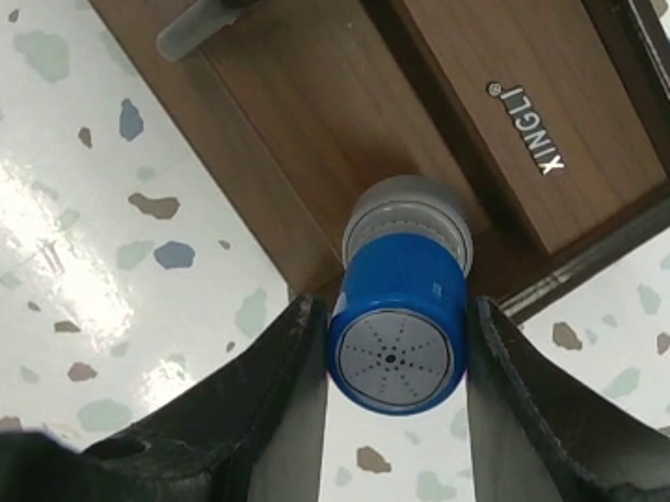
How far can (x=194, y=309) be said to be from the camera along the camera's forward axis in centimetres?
31.6

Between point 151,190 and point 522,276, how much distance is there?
167 mm

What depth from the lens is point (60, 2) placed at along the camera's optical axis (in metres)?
0.278

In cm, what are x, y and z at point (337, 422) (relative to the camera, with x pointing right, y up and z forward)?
(0.2, -7.8, 33.9)

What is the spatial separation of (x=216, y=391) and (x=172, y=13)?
0.588ft

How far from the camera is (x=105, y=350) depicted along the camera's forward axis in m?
0.317

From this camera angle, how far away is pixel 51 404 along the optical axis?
1.050ft

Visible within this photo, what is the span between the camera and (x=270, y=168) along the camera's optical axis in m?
0.257

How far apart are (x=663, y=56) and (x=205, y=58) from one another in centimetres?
12.2

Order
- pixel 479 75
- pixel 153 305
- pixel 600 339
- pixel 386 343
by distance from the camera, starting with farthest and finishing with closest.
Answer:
pixel 600 339 > pixel 153 305 > pixel 479 75 > pixel 386 343

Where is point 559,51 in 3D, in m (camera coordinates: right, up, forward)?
(0.055, 0.049, 0.174)

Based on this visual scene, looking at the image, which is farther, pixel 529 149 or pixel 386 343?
pixel 529 149

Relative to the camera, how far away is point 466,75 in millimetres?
175

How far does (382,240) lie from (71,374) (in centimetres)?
21.5

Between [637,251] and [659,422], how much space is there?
9.3 centimetres

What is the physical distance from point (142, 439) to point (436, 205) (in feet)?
0.321

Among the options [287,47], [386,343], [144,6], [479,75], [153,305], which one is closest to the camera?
[386,343]

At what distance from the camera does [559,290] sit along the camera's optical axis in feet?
0.613

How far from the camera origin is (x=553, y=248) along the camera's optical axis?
0.624 feet

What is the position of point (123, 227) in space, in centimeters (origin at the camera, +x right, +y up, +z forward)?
(-8.4, 1.0, 30.4)

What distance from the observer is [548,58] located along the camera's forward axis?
175mm

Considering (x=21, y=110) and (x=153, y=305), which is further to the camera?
(x=153, y=305)

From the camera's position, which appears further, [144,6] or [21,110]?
[21,110]
